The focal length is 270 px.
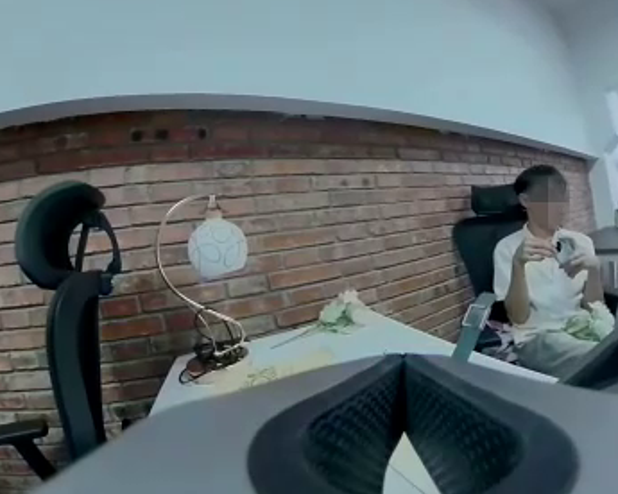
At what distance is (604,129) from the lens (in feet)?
4.396

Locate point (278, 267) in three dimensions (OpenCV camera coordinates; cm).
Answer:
(-9.5, 6.4, 87.8)

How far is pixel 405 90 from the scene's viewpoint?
871 millimetres

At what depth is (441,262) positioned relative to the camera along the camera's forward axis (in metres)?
1.040

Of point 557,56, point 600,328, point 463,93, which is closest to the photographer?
point 600,328

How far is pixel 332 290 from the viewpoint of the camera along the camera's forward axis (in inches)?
36.08

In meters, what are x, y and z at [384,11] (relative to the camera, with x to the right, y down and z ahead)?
(0.232, -0.967, 0.858)

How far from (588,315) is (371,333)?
686mm

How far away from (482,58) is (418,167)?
791 mm

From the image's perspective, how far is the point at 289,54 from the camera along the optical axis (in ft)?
2.483

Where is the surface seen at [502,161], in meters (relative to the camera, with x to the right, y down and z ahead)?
(1.045, -0.481, 1.190)

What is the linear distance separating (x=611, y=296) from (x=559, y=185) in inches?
19.15

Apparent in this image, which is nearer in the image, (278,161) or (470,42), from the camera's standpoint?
(278,161)

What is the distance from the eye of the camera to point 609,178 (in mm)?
1396

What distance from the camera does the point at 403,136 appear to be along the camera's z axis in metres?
1.011

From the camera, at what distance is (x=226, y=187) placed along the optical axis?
2.770 feet

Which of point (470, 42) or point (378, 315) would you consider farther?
point (470, 42)

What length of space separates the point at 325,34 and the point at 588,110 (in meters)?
2.666

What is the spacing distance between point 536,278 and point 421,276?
44.9 centimetres

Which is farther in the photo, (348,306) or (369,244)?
(369,244)

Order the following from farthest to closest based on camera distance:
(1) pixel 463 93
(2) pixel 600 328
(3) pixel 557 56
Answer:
1. (3) pixel 557 56
2. (1) pixel 463 93
3. (2) pixel 600 328

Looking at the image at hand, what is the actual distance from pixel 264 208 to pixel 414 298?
2.116 ft

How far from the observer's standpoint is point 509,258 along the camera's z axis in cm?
82.8
